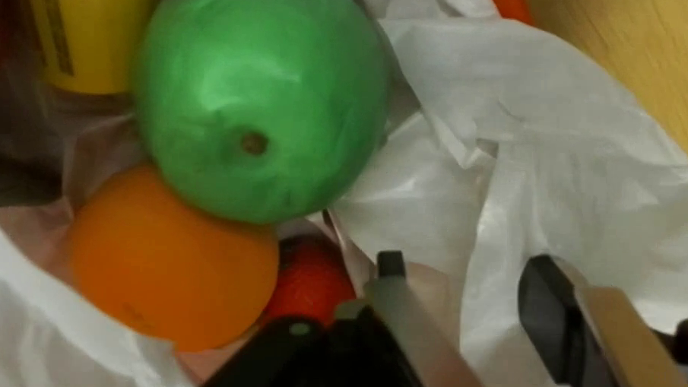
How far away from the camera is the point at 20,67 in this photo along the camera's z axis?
0.649 ft

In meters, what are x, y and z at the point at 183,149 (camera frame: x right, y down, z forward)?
(-0.044, -0.012, 0.157)

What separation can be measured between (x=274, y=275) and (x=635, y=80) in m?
0.18

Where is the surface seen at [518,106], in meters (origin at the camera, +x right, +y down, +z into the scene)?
(0.055, -0.027, 0.174)

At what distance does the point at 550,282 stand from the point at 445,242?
52mm

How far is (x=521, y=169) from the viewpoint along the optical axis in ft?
0.57

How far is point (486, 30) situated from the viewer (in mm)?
166

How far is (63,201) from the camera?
21.5 cm

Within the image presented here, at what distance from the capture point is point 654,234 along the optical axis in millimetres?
166

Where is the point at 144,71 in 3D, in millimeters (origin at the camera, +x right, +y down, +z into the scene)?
(-56, -34, 159)

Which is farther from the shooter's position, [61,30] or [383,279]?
[61,30]

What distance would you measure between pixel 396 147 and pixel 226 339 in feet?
0.31

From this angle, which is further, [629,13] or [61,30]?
[629,13]

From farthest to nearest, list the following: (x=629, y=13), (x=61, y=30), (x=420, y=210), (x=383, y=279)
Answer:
(x=629, y=13) → (x=420, y=210) → (x=61, y=30) → (x=383, y=279)

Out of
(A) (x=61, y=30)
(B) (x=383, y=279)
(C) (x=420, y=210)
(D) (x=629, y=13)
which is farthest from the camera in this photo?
(D) (x=629, y=13)

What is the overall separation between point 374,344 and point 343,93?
0.229 ft

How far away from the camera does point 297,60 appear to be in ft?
0.48

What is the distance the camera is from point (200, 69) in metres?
0.15

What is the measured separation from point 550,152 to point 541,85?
0.069 ft

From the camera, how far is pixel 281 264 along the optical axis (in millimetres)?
225

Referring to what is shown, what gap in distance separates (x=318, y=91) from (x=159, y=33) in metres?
0.05

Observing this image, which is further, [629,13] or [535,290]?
[629,13]

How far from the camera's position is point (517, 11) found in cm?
17.9
